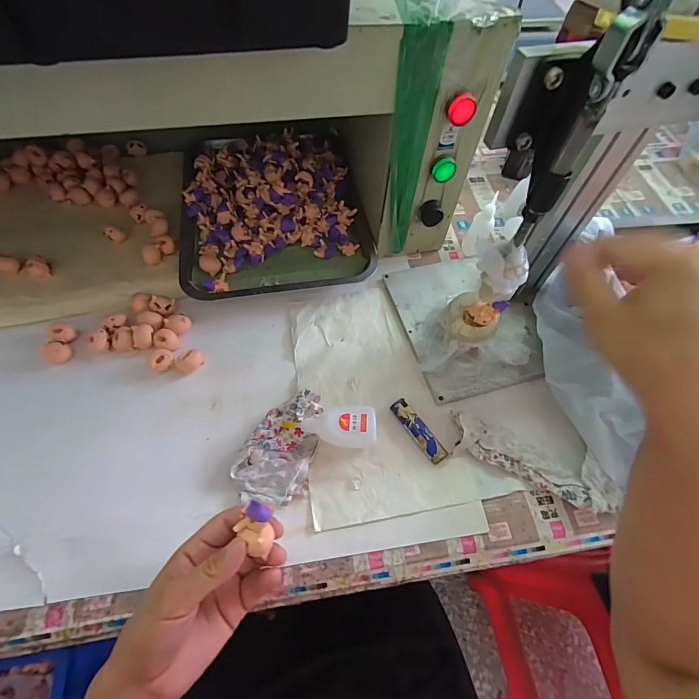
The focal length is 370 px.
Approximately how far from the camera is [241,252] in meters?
0.515

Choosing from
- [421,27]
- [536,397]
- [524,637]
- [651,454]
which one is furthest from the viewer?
[524,637]

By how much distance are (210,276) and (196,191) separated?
147 millimetres

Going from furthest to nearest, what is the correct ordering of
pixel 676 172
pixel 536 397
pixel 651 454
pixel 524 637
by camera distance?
pixel 524 637
pixel 676 172
pixel 536 397
pixel 651 454

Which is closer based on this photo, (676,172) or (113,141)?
(113,141)

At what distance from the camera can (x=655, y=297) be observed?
212mm

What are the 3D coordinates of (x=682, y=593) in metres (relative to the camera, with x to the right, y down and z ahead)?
(0.214, 0.157, 0.239)

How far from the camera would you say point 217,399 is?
1.434 feet

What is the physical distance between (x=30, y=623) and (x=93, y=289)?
38.1cm

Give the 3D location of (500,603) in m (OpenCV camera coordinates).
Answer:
(0.330, 0.557, 0.817)

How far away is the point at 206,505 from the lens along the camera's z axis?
0.371m

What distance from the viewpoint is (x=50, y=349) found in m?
0.438

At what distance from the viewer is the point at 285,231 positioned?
1.756ft

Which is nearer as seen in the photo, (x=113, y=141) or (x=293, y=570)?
(x=293, y=570)

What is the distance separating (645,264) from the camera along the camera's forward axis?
0.713ft

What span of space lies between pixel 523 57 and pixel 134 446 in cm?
48.8

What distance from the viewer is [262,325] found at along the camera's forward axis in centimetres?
49.0

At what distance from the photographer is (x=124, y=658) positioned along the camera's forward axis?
254mm

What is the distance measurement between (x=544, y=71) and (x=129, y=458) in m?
0.502

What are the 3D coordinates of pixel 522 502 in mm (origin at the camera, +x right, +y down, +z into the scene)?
(184, 162, 395)

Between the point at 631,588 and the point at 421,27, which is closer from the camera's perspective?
the point at 631,588

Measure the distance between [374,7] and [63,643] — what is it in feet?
2.029

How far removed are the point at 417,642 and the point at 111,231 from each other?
0.637 meters
